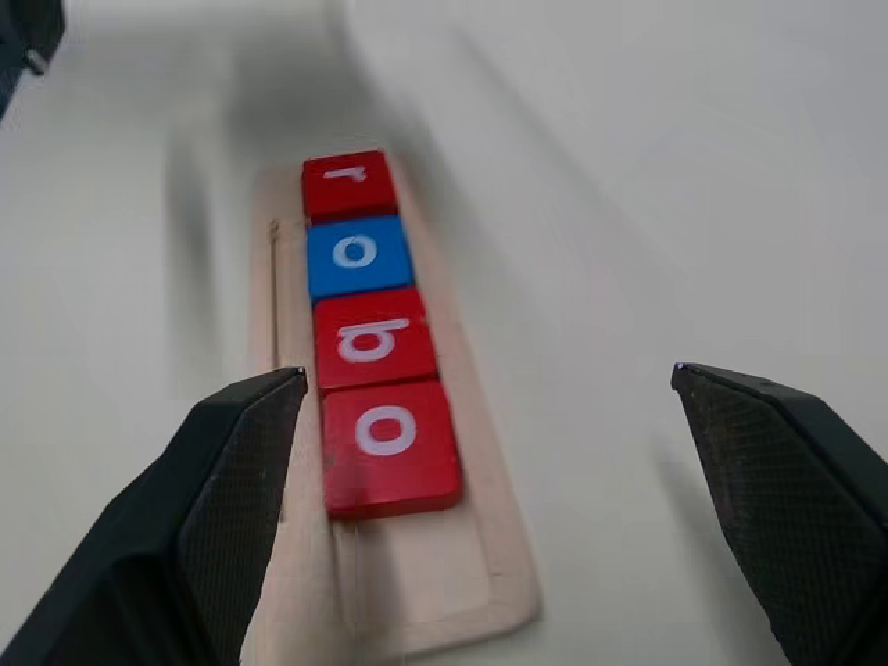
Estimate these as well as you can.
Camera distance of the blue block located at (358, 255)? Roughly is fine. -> around 17 cm
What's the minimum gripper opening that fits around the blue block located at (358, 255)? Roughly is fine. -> around 3 cm
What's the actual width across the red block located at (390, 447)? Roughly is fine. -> around 3 cm
